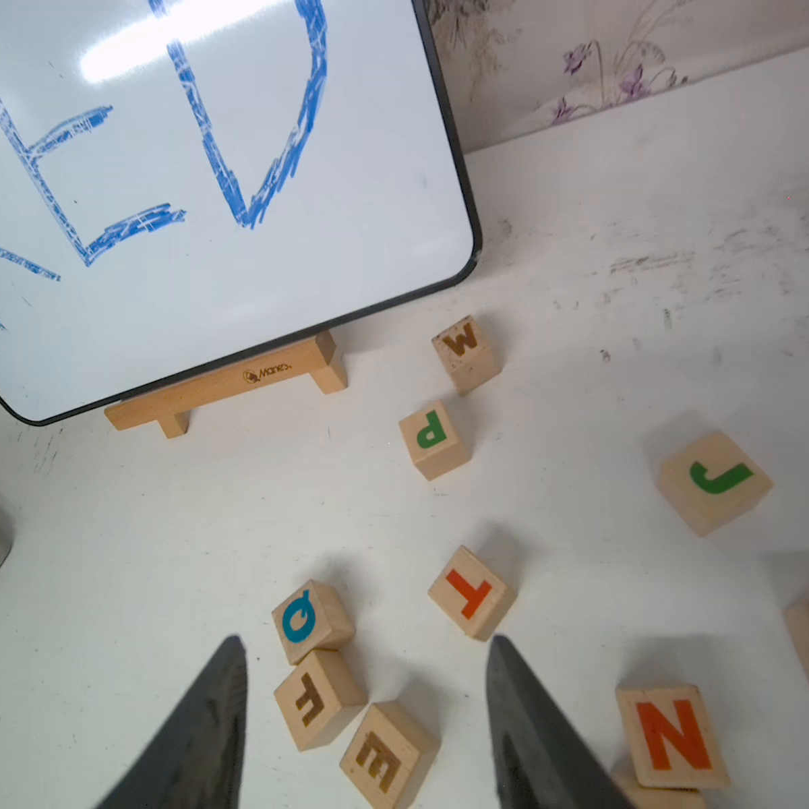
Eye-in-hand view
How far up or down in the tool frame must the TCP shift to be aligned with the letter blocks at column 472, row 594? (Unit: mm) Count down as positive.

85

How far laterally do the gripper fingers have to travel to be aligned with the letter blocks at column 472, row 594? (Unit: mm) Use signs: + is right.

49

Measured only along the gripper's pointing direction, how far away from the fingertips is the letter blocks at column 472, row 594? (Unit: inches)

3.7

